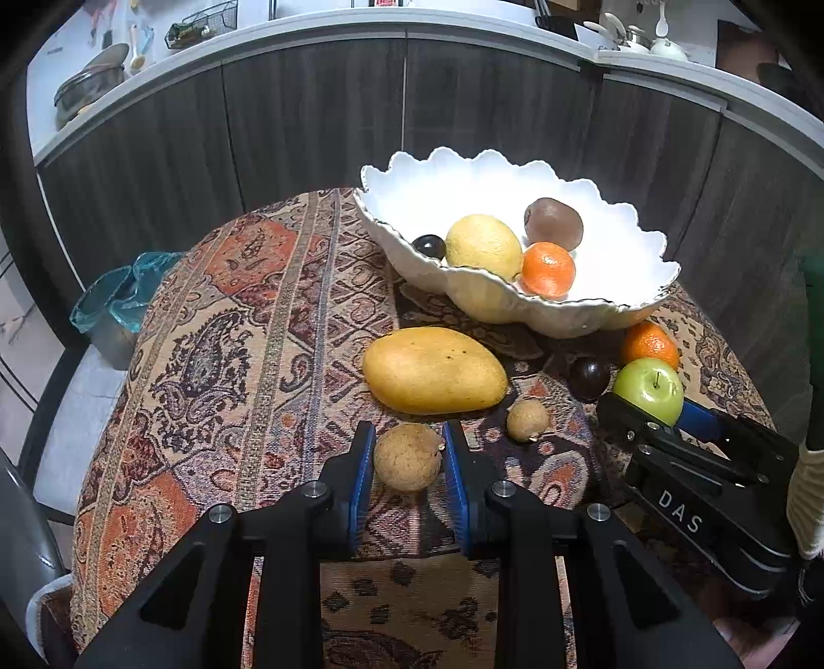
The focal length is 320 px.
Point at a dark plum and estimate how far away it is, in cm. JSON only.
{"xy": [429, 245], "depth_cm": 21.1}
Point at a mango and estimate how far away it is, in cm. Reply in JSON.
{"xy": [433, 370], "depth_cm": 15.3}
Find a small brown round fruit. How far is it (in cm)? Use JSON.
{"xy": [407, 457], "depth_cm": 10.5}
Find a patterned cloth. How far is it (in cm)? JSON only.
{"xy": [232, 334], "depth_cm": 19.9}
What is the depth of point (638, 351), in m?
0.172
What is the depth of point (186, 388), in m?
0.168
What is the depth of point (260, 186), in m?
0.628
